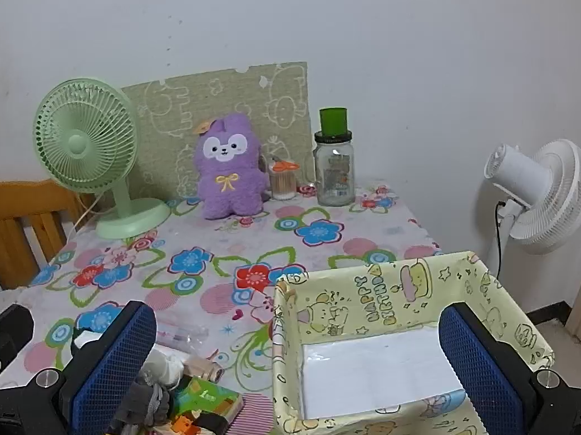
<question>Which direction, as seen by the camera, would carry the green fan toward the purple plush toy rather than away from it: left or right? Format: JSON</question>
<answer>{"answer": "right"}</answer>
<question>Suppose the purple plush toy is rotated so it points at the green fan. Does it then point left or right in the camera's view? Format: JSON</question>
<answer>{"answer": "left"}</answer>
